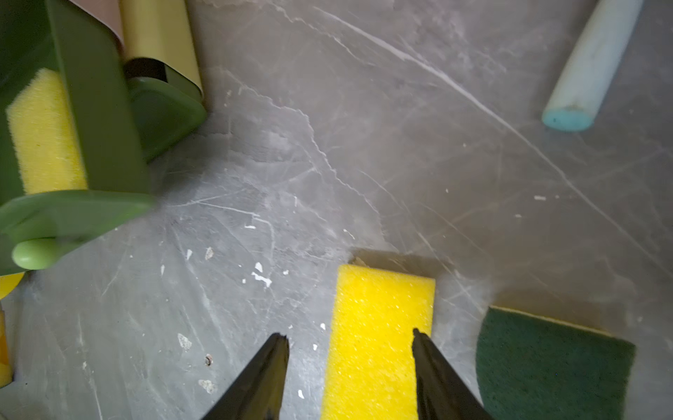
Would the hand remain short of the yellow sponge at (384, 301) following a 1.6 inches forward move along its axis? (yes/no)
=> yes
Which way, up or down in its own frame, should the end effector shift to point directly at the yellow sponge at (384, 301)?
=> It's down in the gripper's frame.
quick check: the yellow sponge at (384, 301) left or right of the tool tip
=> Pretty sure it's right.
